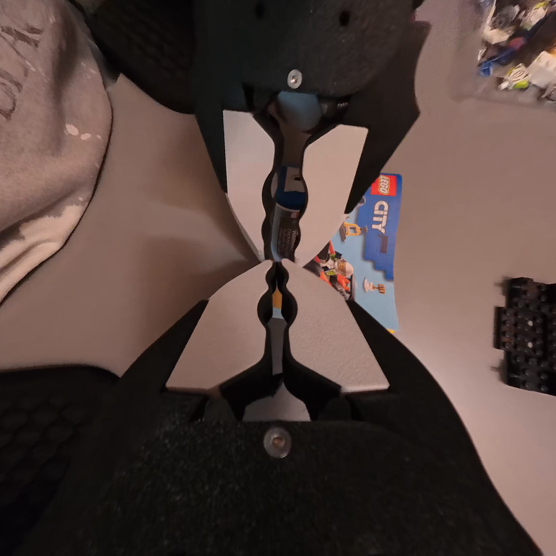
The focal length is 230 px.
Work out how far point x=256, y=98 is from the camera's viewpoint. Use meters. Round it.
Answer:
Point x=256, y=98 sits about 0.10 m away.
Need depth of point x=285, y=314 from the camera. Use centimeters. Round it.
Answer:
The depth is 11 cm.
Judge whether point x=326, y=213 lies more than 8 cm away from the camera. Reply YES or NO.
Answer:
YES
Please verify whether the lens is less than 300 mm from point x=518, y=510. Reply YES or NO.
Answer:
YES
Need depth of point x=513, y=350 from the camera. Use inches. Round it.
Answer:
Roughly 7 in.
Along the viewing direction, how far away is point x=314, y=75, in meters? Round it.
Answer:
About 0.09 m.
